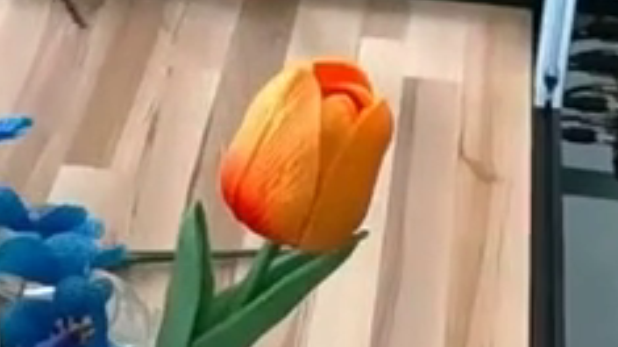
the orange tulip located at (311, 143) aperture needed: 3.2 cm.
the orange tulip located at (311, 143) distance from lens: 18.0 cm.
